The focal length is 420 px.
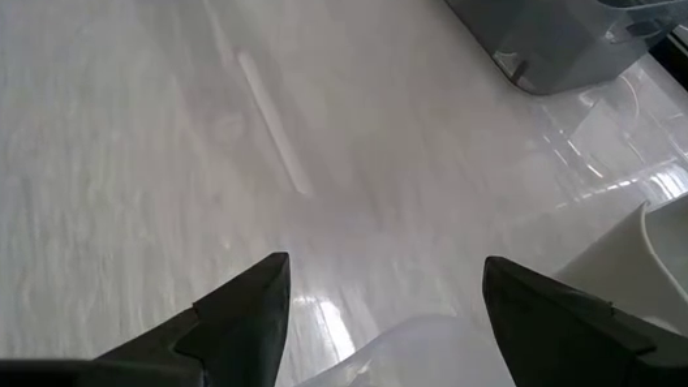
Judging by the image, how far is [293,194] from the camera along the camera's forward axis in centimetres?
23.7

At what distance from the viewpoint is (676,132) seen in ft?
1.10

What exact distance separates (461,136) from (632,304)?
148mm

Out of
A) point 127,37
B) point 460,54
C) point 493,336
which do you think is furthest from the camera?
point 460,54

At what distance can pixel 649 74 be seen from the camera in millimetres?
371

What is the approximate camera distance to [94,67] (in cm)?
25.8

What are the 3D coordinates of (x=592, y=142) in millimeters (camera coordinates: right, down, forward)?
(183, -37, 309)

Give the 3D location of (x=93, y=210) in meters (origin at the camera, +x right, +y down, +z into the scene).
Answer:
(-0.125, 0.008, 0.210)

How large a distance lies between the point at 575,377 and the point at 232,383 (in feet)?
0.19

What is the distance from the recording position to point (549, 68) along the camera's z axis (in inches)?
11.85

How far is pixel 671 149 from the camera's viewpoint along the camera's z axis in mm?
324

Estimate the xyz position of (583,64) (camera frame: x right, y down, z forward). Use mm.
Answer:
(172, -93, 302)

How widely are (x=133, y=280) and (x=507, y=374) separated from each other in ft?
0.61

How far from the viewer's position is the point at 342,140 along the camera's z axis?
26.5cm

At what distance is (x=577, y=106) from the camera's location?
32.8 cm

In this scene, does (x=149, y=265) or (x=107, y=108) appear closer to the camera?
(x=149, y=265)

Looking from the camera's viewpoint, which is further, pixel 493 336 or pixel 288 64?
pixel 288 64

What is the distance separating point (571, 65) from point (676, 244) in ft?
0.45

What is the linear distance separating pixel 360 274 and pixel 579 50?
0.705 feet

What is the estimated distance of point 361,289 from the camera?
215 mm

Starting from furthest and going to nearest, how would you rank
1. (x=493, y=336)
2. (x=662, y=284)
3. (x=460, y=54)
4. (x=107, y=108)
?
(x=460, y=54), (x=107, y=108), (x=493, y=336), (x=662, y=284)

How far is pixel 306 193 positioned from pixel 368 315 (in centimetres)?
7.5

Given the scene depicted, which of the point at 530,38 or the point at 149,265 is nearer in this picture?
the point at 149,265
